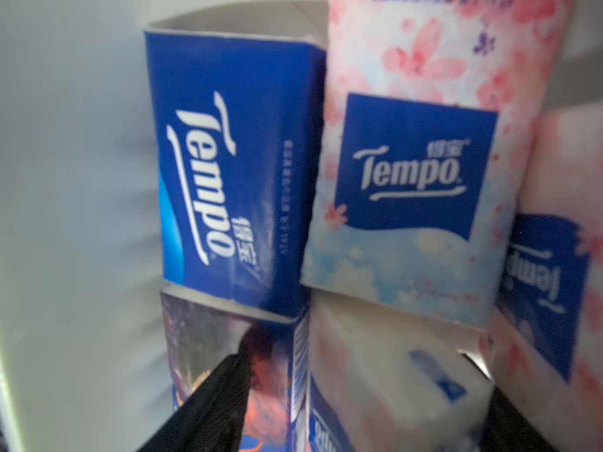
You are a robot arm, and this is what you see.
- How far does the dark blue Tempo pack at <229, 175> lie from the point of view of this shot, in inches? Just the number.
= 2.9
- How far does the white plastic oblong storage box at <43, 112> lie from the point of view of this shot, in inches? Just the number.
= 2.6
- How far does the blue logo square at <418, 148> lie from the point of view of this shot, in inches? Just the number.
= 2.5
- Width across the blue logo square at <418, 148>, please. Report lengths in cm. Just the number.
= 3.2
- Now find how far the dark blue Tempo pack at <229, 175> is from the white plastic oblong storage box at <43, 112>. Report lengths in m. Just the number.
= 0.043
